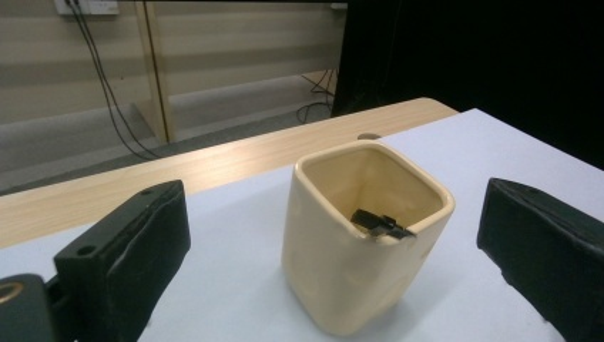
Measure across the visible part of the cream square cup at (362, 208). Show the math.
Real size ≈ 12.8 cm
Edge pixels: (300, 302), (399, 153)
Apparent size = √((399 − 300)² + (302 − 153)²) = 179 px
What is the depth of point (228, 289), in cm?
23.6
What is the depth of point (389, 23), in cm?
128.5
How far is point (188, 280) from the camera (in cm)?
23.8
